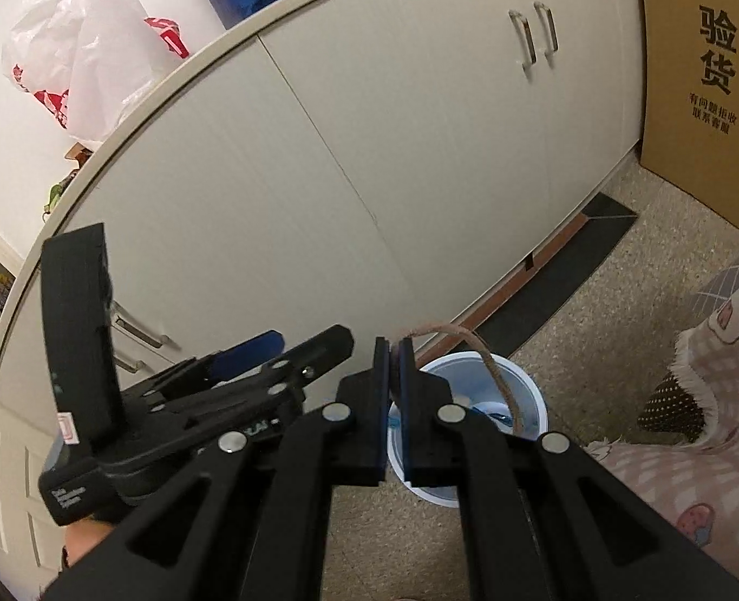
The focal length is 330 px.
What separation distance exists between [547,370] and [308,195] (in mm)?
622

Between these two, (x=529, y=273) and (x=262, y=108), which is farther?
(x=529, y=273)

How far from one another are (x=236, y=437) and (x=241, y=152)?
32.9 centimetres

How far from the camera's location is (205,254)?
37.2 cm

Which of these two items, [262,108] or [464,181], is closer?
[262,108]

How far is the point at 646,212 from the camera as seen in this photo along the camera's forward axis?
0.689m

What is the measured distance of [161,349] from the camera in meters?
0.422

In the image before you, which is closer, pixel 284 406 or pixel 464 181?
pixel 284 406

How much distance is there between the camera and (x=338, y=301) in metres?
0.536

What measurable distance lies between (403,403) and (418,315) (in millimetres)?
587

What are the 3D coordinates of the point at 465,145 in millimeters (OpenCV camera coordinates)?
(145, -233, 450)

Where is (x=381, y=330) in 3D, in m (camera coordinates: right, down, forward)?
(0.024, 0.059, 0.645)

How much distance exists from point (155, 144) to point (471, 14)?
0.422 m

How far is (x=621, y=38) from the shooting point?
41.5cm

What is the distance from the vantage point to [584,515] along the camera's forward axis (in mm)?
43

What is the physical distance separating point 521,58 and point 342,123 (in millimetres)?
319

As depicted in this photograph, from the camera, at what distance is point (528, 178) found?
56.7 centimetres

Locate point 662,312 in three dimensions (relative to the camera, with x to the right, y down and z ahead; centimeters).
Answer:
(69.6, 5.3, 56.8)

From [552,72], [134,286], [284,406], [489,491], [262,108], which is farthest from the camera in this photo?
[552,72]

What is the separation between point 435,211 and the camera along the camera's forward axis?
0.510 meters

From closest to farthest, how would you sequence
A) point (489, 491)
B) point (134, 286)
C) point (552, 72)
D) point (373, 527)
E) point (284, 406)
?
point (489, 491), point (284, 406), point (134, 286), point (552, 72), point (373, 527)

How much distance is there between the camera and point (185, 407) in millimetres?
100

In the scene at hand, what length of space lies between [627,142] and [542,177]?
457 millimetres
